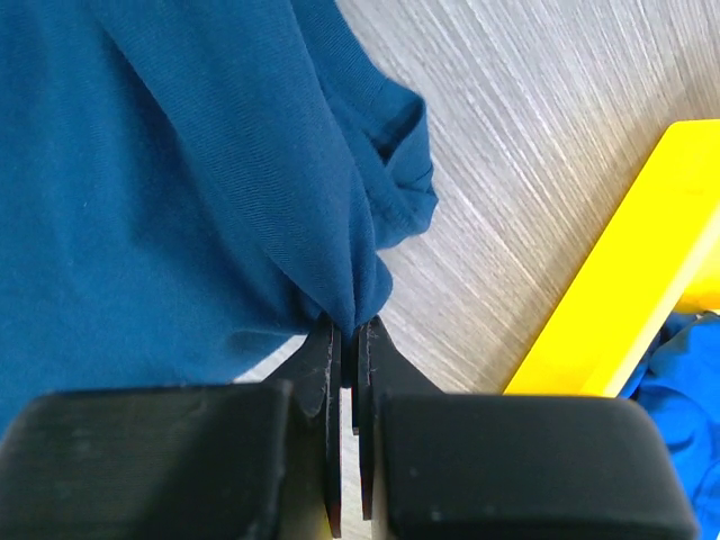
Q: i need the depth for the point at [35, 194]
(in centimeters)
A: Approximately 12.6 cm
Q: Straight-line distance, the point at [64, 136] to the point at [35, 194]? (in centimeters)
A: Approximately 2.0 cm
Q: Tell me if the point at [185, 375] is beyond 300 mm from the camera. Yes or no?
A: No
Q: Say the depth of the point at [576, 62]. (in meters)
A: Approximately 0.227 m
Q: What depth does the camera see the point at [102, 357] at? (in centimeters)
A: Approximately 14.9 cm
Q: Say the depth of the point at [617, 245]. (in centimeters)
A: Approximately 25.7 cm
